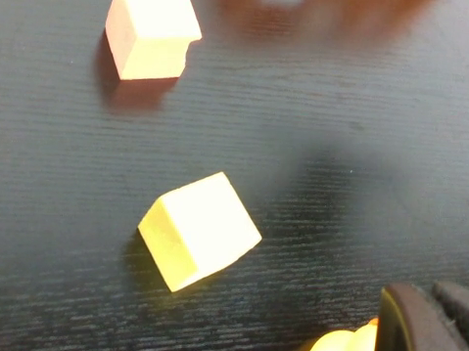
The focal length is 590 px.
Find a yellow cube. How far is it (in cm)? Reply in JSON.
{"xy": [197, 228], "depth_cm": 25.6}
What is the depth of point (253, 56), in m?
0.37
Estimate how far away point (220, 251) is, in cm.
25.5
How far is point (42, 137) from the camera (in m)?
0.29
